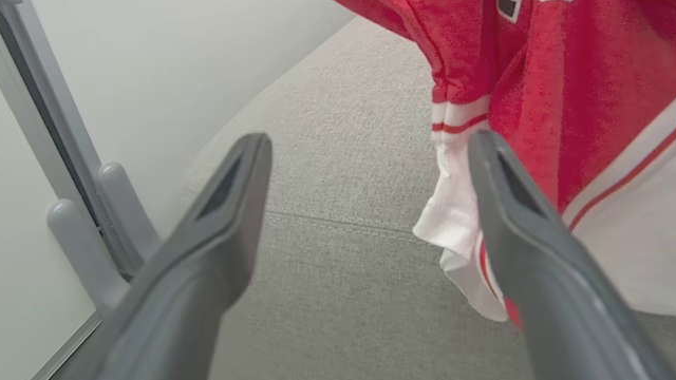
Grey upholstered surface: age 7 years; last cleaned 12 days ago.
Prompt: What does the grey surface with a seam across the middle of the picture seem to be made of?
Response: Woven fabric

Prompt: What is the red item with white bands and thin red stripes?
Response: It appears to be a garment or a similar piece of cloth.

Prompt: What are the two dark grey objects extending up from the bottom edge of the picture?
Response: They are the fingers of the gripper.

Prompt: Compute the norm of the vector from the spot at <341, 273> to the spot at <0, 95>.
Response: The distance is about 45.3 centimeters.

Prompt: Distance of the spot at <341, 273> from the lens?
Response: Depth: 36.2 centimeters.

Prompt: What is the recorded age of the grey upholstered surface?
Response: 7 years

